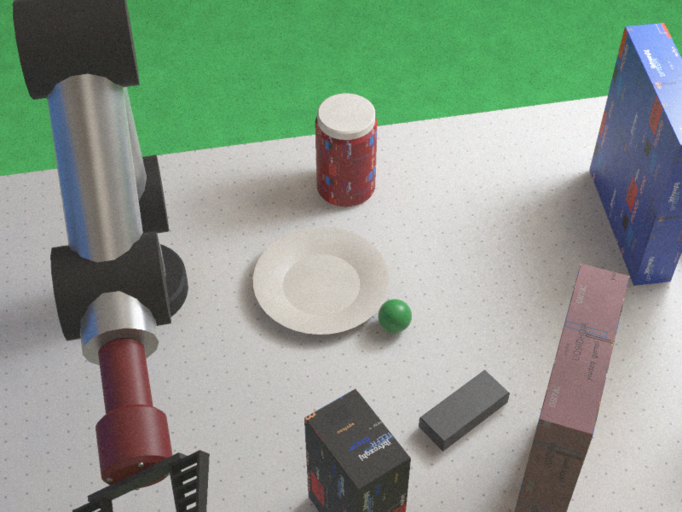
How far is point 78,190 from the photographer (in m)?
1.025

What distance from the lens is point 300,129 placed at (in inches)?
115.23

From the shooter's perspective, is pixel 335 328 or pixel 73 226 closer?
pixel 73 226

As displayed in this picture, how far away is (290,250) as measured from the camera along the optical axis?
1471mm

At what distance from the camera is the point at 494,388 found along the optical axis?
1.318 m

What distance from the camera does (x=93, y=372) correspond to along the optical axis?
53.60 inches

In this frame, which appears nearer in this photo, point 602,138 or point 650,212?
point 650,212

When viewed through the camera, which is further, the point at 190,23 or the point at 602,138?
the point at 190,23

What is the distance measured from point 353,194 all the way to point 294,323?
0.724 ft

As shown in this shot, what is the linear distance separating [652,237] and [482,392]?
29.2 cm

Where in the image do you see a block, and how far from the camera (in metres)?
(464, 410), 1.299 metres

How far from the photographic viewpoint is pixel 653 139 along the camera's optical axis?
4.340 feet

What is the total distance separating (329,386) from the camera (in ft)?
4.421

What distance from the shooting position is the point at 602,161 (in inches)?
59.74

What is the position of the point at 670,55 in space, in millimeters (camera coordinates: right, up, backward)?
(402, 245, -1343)

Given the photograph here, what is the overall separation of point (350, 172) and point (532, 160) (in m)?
0.290

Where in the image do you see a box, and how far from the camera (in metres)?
[354, 459], 1.089 metres

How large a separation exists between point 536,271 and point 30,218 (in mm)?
696

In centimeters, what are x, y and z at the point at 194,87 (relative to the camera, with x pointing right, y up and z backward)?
(-40.3, 46.4, -303.2)
